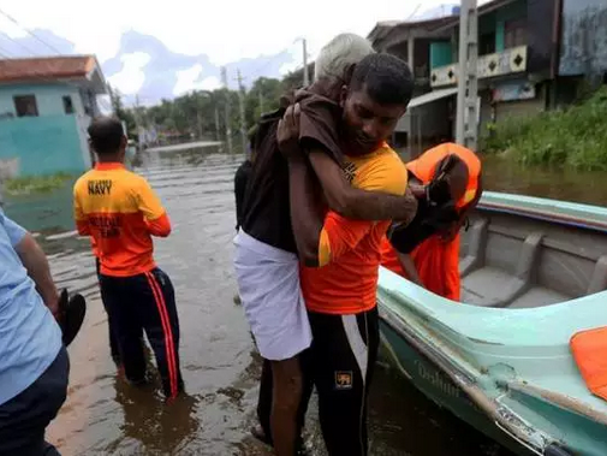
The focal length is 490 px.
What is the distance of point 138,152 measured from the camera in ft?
114

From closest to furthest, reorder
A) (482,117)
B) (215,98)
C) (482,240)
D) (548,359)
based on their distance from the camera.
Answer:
1. (548,359)
2. (482,240)
3. (482,117)
4. (215,98)

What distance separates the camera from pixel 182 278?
607cm

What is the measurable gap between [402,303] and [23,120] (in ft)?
70.4

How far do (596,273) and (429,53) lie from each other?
20922 millimetres

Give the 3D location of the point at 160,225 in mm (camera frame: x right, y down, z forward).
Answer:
(-815, -14, 2791)

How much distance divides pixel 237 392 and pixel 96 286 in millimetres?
3162

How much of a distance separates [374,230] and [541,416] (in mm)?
821

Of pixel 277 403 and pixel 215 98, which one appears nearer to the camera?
pixel 277 403

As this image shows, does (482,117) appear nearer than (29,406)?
No

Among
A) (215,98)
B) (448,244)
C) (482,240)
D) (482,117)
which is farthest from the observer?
(215,98)

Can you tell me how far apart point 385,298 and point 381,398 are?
3.13 ft

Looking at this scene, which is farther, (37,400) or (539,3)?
(539,3)

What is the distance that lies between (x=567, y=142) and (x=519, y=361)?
12.5 metres

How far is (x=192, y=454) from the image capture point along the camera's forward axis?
2.75m

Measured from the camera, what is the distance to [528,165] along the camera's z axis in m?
12.7

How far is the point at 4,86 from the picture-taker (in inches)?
772

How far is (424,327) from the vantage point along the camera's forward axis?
2.17 meters

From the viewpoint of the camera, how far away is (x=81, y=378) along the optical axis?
3.73 meters

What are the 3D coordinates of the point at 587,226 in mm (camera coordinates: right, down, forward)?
(1965, -8, 3326)

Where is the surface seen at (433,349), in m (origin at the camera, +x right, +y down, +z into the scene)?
(0.55, 0.52, 2.06)

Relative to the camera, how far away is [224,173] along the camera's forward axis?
17.4 meters

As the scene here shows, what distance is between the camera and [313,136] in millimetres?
1342
